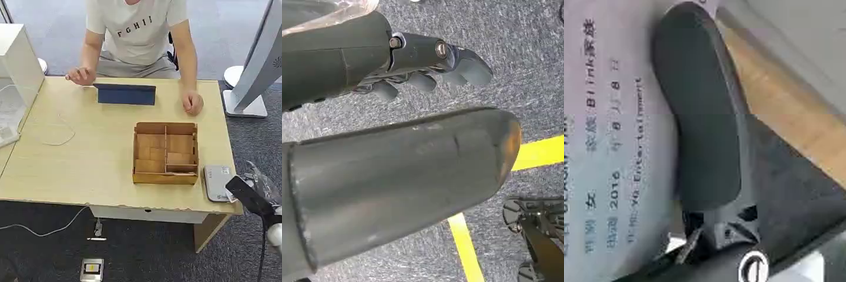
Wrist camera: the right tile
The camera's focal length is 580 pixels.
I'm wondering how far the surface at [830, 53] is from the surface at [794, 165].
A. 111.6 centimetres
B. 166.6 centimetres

A. 111.6 centimetres

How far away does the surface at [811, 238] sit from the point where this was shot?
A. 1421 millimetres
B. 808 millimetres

A. 1421 millimetres

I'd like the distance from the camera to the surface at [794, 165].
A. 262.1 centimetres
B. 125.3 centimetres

B. 125.3 centimetres

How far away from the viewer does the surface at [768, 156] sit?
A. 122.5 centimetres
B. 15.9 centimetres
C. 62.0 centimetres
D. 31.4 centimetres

A. 122.5 centimetres

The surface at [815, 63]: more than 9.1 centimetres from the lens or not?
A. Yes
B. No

A. Yes

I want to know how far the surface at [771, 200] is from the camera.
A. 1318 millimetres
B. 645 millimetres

A. 1318 millimetres

